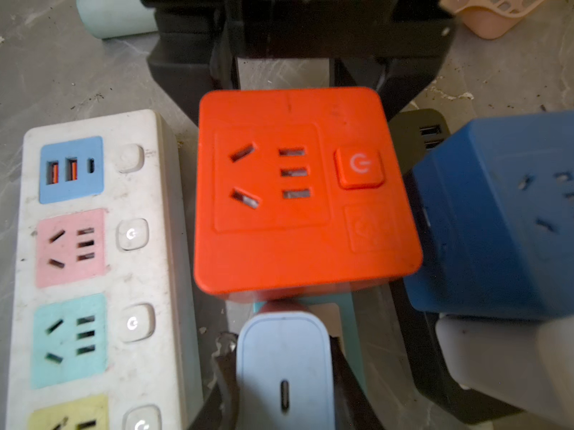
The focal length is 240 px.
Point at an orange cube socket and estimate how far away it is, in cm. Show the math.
Position in the image: (303, 194)
Edge pixels: (196, 197), (405, 191)
Apparent size = sqrt((405 - 196)**2 + (197 - 191)**2) = 209 px
Actual size ~ 6.2 cm
Distance from the camera = focal length * actual size / apparent size = 240 * 6.2 / 209 = 7.1 cm
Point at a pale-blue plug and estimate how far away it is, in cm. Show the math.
Position in the image: (285, 390)
Edge pixels: (236, 370), (332, 369)
Apparent size = sqrt((332 - 236)**2 + (370 - 369)**2) = 96 px
Actual size ~ 2.9 cm
Distance from the camera = focal length * actual size / apparent size = 240 * 2.9 / 96 = 7.2 cm
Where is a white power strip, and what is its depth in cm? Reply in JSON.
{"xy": [161, 276], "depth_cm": 12.3}
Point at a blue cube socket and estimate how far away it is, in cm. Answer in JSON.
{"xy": [526, 208], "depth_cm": 7.1}
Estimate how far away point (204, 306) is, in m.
0.15
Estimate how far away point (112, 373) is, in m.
0.11
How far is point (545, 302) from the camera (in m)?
0.07
